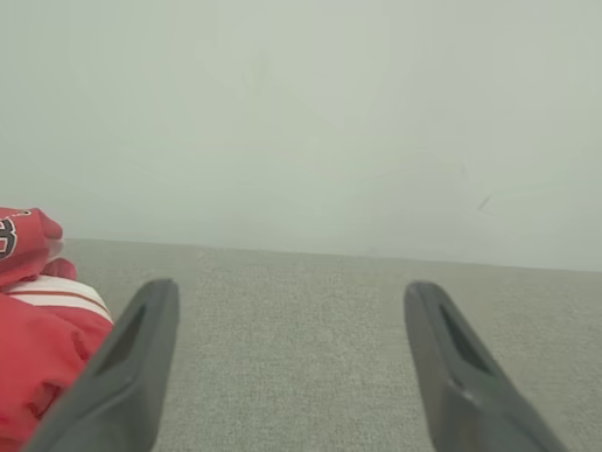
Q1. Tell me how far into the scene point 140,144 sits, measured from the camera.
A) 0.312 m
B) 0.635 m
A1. B

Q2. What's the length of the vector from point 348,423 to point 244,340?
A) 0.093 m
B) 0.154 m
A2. A

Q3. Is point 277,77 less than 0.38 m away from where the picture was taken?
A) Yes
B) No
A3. B

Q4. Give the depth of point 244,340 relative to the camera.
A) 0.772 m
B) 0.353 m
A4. B

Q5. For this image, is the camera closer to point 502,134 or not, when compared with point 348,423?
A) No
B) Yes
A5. A

